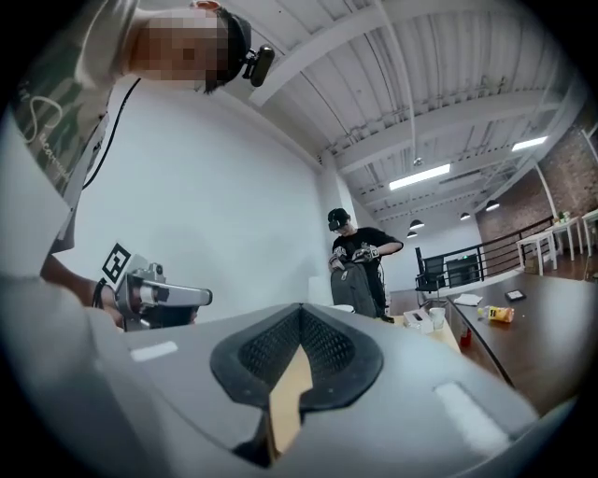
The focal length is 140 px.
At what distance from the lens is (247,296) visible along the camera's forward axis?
2.599ft

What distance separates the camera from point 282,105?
1318 mm

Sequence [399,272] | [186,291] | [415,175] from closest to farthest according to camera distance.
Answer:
1. [186,291]
2. [415,175]
3. [399,272]

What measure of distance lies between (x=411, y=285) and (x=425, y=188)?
10.559 ft

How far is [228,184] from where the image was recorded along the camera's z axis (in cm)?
87.1

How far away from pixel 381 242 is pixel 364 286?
418 mm

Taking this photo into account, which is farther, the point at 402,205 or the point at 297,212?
the point at 402,205

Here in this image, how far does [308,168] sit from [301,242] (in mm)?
1171

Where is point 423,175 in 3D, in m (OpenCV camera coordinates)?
(2.131, -1.084, 1.894)

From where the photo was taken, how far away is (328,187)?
78.02 inches

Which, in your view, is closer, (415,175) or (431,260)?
(415,175)

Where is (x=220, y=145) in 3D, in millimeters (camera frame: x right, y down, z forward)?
(-609, -694, 870)

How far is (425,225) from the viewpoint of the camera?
4.229 metres

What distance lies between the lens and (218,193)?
0.799 m

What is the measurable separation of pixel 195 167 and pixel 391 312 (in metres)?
3.844

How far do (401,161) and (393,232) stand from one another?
3.168m

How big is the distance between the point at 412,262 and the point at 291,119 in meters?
5.471

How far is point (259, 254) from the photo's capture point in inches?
37.21

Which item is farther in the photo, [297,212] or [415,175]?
[415,175]

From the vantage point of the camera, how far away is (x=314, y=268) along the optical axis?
4.603 ft

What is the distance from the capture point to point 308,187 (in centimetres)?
174.5

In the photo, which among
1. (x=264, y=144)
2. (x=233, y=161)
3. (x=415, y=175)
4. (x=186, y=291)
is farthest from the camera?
(x=415, y=175)

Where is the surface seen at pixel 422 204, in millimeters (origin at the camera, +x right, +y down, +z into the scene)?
(4266, -1132, 4021)
